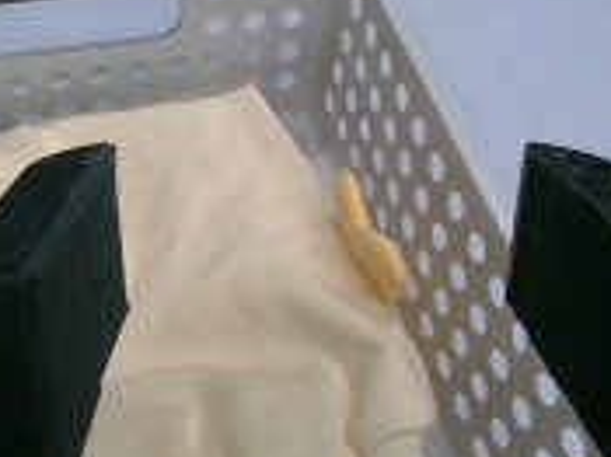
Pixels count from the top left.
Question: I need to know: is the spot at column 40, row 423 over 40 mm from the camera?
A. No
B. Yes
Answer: B. Yes

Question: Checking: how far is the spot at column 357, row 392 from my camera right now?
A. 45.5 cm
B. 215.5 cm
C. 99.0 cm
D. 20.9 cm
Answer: D. 20.9 cm

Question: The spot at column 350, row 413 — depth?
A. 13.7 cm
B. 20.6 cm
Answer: B. 20.6 cm

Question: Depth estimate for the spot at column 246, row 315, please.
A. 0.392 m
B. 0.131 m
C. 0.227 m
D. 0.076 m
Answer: C. 0.227 m

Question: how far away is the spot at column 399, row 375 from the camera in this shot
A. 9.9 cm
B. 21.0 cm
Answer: B. 21.0 cm

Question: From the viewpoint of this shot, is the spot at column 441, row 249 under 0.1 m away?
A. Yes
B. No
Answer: B. No

